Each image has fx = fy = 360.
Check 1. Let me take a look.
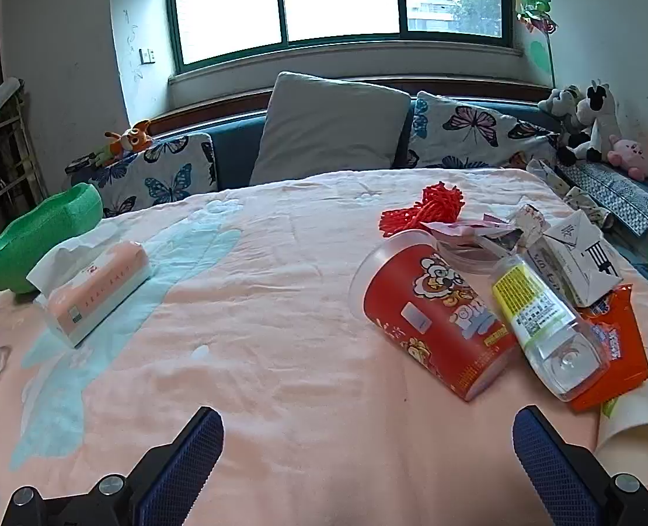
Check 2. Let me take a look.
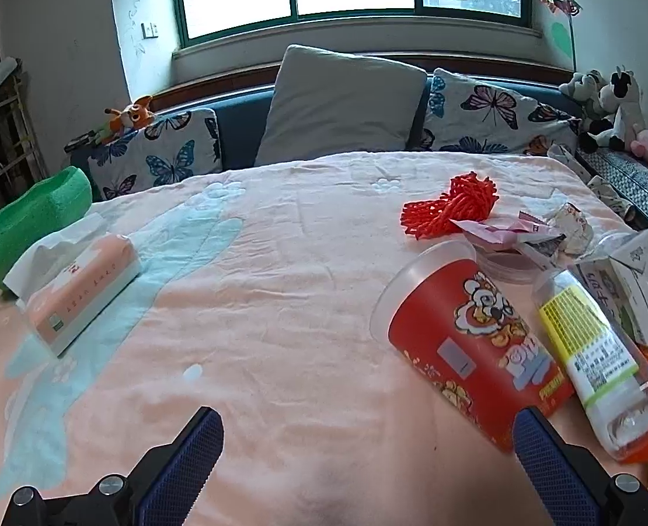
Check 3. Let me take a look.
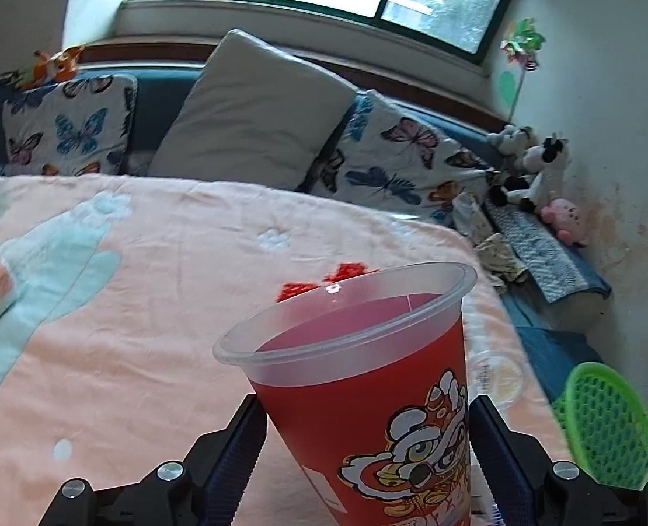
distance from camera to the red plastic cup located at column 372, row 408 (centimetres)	8.5
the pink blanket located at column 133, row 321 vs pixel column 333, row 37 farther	pixel column 333, row 37
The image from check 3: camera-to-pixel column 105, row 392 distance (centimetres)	25.7
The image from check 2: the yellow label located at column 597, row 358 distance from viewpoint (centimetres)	14.5
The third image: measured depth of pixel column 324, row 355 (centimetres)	8.3
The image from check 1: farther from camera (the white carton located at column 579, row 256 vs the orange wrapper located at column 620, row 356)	white carton
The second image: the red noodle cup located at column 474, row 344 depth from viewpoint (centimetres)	17.3
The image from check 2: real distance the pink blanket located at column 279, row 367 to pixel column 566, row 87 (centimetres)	153.6
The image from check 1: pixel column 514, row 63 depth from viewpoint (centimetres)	170.2
